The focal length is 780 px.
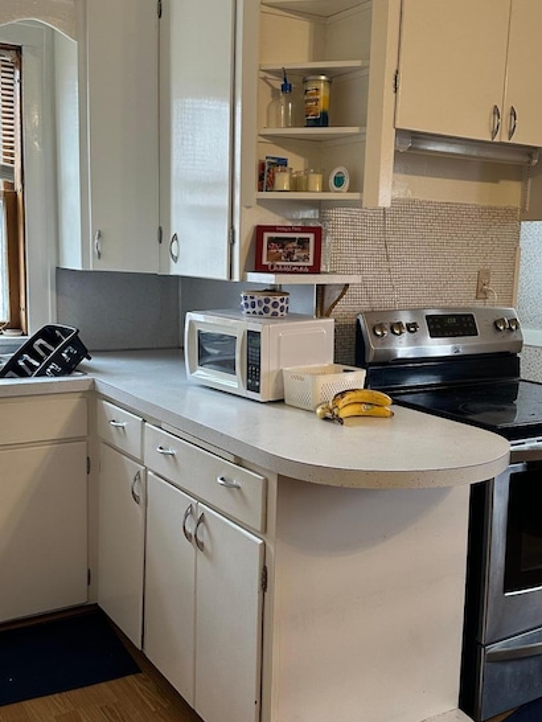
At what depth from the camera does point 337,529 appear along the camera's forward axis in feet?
6.01

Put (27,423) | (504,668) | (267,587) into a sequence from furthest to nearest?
(27,423)
(504,668)
(267,587)

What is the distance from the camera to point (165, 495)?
7.35 ft

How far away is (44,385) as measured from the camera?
266 centimetres

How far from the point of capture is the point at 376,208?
2.44m

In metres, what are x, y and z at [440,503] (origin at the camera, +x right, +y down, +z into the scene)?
(0.44, 0.37, 1.99)

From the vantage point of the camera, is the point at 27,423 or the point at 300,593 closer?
the point at 300,593

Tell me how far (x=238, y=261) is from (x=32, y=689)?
148cm

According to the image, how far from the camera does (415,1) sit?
7.55 feet

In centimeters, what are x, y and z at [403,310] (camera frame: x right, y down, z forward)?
(46, -17, 267)

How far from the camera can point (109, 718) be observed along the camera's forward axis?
7.39ft

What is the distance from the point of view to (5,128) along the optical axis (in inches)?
126

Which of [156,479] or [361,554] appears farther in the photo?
[156,479]

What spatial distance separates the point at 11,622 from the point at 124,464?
2.58ft

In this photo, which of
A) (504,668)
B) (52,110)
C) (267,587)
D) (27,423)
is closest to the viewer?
(267,587)

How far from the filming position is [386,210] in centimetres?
272

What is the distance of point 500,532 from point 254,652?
0.78 metres

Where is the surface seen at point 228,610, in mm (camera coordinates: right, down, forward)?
(-107, 624, 1941)

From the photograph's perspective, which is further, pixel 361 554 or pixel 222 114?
pixel 222 114

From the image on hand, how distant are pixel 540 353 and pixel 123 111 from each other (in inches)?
107

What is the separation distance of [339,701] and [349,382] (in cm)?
83

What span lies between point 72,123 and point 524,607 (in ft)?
7.75

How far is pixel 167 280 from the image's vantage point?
140 inches
